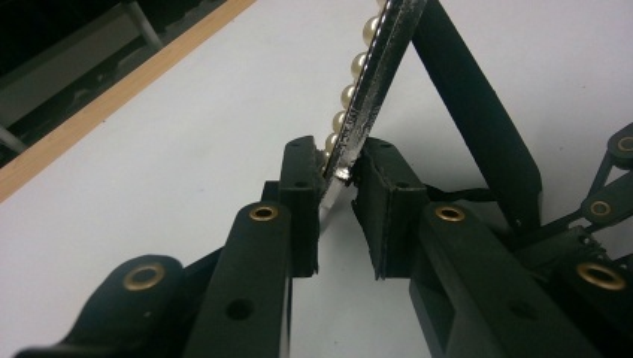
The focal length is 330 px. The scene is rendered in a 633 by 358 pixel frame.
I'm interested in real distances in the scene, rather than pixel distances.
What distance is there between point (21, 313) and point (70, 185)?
0.107 meters

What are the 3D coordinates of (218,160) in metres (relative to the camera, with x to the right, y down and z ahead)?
(-0.075, -0.015, 0.250)

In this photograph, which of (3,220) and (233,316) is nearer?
(233,316)

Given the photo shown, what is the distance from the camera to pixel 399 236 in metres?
0.088

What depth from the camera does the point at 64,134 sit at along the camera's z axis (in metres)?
0.356

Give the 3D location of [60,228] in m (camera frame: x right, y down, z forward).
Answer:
(-0.190, 0.037, 0.239)

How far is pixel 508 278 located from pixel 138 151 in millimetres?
293

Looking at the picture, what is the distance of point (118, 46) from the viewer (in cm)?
162.7

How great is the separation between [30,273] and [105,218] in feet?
0.182

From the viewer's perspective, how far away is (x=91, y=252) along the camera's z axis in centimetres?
21.8

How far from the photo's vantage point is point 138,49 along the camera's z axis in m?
1.659

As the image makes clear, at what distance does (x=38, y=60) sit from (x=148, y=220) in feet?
5.485

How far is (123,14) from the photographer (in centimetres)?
160.7

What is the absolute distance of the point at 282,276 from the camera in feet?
0.202

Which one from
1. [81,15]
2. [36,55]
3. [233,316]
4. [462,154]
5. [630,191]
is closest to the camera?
[233,316]

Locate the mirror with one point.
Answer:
(376, 82)

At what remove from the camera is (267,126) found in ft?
0.864

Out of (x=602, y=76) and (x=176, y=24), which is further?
(x=176, y=24)
